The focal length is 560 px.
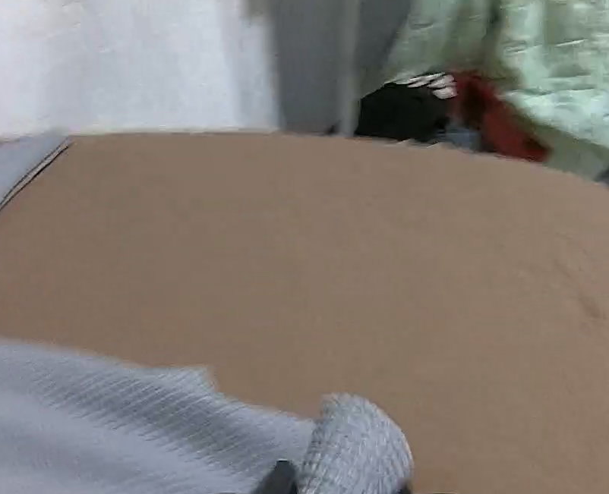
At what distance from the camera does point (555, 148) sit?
0.89m

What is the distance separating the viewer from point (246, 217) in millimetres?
371

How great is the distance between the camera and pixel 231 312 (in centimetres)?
26.4

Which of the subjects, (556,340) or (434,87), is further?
(434,87)

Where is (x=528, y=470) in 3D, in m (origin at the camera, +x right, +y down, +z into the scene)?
(0.081, 0.079, 0.180)

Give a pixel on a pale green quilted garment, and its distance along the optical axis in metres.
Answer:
(561, 27), 0.798 metres

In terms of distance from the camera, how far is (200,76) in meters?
0.79

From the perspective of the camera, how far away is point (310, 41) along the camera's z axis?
91.9 centimetres

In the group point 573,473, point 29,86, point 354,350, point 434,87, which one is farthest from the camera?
point 434,87

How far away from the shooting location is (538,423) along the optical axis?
0.20 meters

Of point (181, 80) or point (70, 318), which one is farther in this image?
point (181, 80)

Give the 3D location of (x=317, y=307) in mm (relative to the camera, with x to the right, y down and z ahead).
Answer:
(6, 30, 273)

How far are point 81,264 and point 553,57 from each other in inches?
31.84

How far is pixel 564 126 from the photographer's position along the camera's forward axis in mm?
833

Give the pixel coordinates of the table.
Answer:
(424, 278)

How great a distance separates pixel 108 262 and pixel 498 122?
2.591ft

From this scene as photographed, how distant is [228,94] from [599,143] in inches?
23.08

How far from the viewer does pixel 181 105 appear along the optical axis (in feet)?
2.61
